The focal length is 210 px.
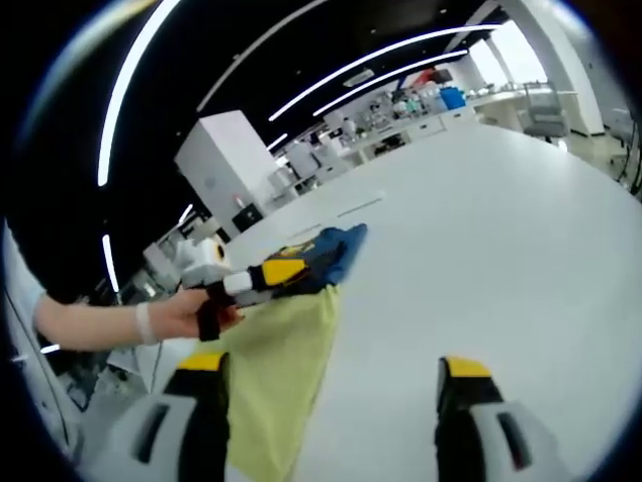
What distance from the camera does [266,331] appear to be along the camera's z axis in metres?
0.266

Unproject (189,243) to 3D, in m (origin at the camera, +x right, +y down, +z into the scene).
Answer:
(-0.199, -0.001, 0.278)

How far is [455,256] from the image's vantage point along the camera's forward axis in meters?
0.192

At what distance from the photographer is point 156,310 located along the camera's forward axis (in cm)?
23.4

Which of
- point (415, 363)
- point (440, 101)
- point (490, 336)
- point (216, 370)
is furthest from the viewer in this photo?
point (440, 101)

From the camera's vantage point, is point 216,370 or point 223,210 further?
point 223,210

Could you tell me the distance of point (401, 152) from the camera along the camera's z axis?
0.778 metres

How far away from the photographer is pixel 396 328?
16.5 cm

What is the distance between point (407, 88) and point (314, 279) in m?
6.613

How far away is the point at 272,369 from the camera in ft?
0.644

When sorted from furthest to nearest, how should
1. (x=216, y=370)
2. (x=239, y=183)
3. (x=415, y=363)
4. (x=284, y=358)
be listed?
(x=239, y=183), (x=284, y=358), (x=415, y=363), (x=216, y=370)

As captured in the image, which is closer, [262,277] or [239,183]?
[262,277]

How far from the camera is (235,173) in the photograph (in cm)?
278.7

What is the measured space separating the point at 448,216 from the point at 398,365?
0.710 feet

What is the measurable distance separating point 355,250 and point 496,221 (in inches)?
8.20

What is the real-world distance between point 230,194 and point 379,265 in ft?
10.474

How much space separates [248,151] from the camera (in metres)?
3.042

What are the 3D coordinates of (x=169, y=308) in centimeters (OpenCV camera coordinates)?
(-22.2, 9.3, 24.0)

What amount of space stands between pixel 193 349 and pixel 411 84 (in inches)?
269.57

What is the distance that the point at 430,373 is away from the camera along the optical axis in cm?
11.1

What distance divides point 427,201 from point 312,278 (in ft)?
0.755

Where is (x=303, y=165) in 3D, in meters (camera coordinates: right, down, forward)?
(-0.217, -0.943, 2.518)
